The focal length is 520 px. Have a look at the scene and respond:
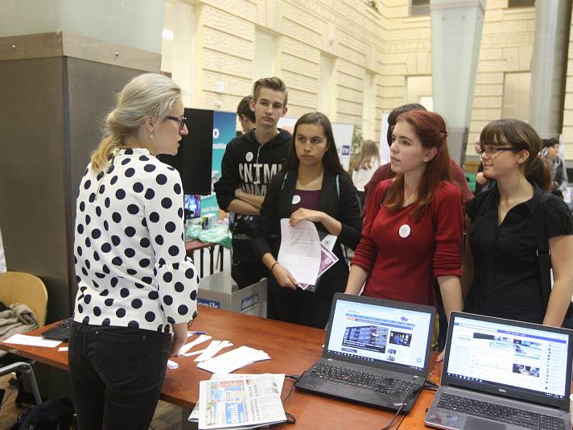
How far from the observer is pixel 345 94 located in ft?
43.0

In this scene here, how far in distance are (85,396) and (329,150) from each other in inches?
54.5

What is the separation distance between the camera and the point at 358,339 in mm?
1734

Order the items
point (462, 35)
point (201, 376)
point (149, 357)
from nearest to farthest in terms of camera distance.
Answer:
1. point (149, 357)
2. point (201, 376)
3. point (462, 35)

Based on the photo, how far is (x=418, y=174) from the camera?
188 cm

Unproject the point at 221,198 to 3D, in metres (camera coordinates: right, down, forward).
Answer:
(-0.35, -0.09, 2.80)

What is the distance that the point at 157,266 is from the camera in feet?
4.63

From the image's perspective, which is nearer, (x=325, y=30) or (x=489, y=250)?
(x=489, y=250)

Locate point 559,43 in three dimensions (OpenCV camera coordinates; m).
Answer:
(5.93, -3.73, 11.21)

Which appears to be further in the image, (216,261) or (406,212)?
(216,261)

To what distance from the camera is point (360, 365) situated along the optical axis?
1.70 meters

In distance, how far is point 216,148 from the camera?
535cm

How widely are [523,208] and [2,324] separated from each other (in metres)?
2.31

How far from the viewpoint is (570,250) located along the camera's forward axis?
1699mm

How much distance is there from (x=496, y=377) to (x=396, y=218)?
63 centimetres

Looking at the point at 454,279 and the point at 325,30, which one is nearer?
the point at 454,279

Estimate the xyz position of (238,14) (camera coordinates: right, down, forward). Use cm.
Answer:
(-79, -329, 862)

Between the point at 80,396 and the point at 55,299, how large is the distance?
49.3 inches

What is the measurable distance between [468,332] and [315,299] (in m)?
0.86

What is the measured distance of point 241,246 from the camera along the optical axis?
2.74m

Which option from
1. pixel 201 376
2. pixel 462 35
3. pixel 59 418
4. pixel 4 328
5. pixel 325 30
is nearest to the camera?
pixel 201 376

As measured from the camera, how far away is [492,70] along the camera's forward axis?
44.9 ft

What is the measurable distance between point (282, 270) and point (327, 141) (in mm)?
606
